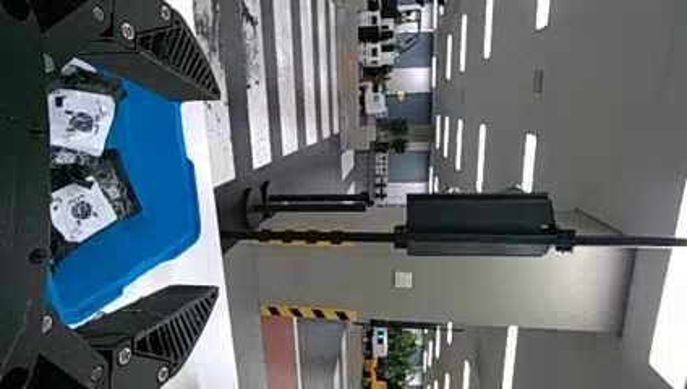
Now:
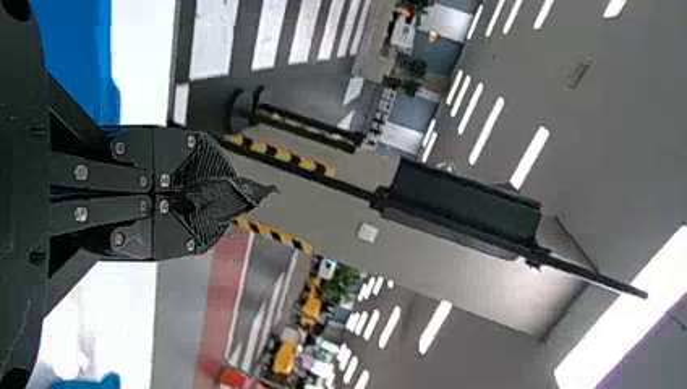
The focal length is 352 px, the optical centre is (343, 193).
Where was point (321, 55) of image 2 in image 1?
[309, 141]
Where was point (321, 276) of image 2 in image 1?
[377, 355]
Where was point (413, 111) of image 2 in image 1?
[409, 165]
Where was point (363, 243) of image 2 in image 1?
[402, 291]
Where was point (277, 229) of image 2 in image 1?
[318, 306]
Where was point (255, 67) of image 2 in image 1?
[256, 166]
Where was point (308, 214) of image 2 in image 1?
[343, 281]
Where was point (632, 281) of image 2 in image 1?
[674, 234]
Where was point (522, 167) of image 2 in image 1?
[527, 175]
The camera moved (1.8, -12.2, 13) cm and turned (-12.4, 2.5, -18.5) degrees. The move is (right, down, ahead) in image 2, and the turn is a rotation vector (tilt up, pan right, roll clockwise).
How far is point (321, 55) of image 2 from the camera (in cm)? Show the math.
Match in image 1: (309, 141)
Lens distortion: small
With the camera's turn undone = (309, 141) rotated by (12.4, -2.5, 18.5) degrees = (323, 49)
Shift in y = 49 − 55 = -6 px, too small to triangulate
Estimated depth ≈ 397.8 cm
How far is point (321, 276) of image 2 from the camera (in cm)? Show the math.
Match in image 1: (377, 355)
Lens distortion: small
With the camera's turn undone = (377, 355) rotated by (12.4, -2.5, 18.5) degrees = (322, 271)
Shift in y = 271 − 276 = -5 px, too small to triangulate
Estimated depth ≈ 1027.1 cm
